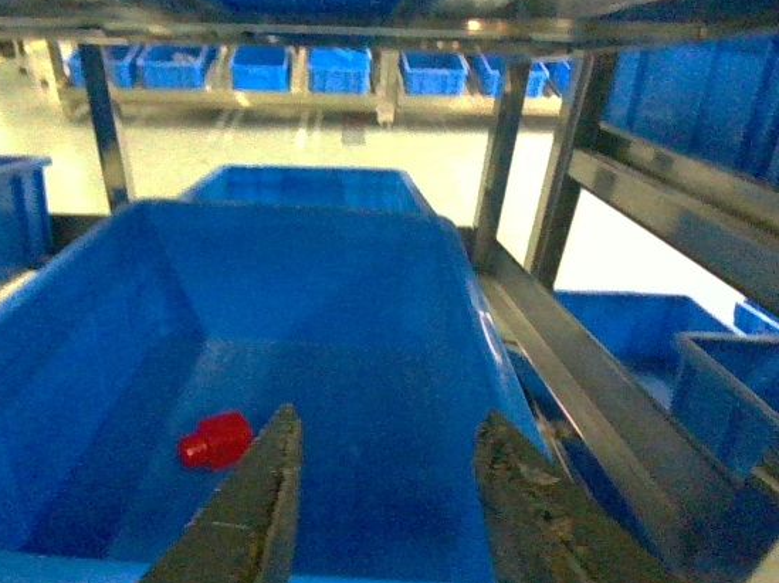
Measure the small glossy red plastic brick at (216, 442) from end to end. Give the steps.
Actual size ≈ 6.0 cm
Edge pixels: (178, 454), (252, 431)
Size in the image = √((252 - 178)² + (454 - 431)²) = 77 px
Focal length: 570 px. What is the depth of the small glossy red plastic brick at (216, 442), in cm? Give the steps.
Distance = focal length · actual size / size in the image = 570 · 6.0 / 77 = 44.4 cm
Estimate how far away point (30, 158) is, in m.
0.980
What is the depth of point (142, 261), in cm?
58.2
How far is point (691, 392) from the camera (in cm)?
73.1
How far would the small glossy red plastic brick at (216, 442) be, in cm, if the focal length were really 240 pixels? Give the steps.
Distance = focal length · actual size / size in the image = 240 · 6.0 / 77 = 18.7 cm
